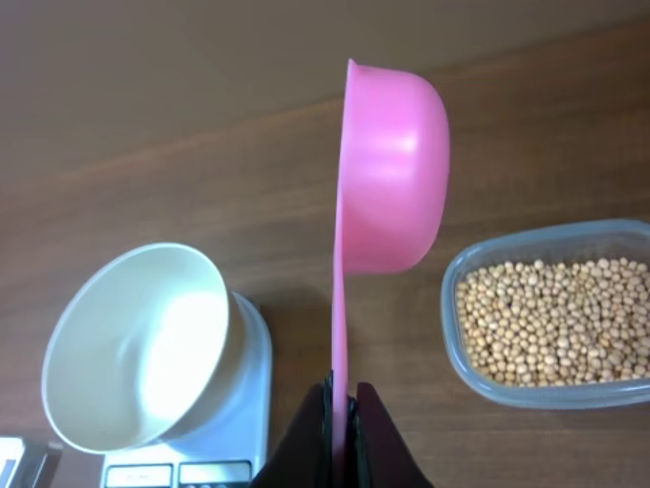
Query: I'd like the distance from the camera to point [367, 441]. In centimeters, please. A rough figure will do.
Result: 7 cm.
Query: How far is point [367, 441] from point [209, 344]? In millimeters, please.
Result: 356 mm.
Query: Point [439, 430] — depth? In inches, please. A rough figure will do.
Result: 13 in.
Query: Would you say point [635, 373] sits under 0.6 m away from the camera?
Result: Yes.
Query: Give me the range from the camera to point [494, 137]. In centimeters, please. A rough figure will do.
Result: 45 cm.
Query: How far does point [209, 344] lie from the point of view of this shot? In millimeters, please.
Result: 400 mm.
